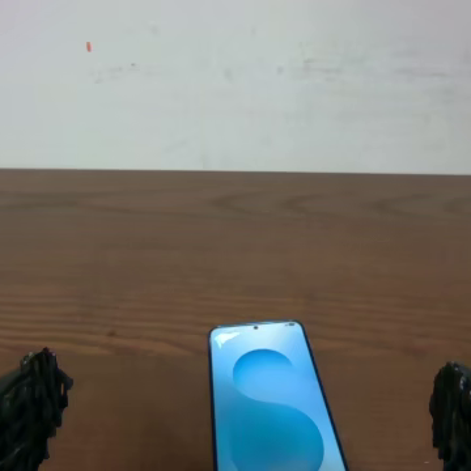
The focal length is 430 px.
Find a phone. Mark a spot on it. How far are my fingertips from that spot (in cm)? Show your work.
Where the fingertips would meet: at (243, 386), depth ≈ 9.5 cm
Phone: at (275, 436), depth ≈ 25.6 cm
Forward = object depth - fingertip depth = 25.6 - 9.5 = 16.1 cm
Right of the fingertips ≈ 1.7 cm
Down from the fingertips ≈ 8.7 cm
Distance = √(forward² + right² + down²) = √(16.1² + 1.7² + 8.7²) = 18.4 cm
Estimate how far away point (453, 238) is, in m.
0.47
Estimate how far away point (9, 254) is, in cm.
42.9
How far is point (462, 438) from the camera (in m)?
0.09
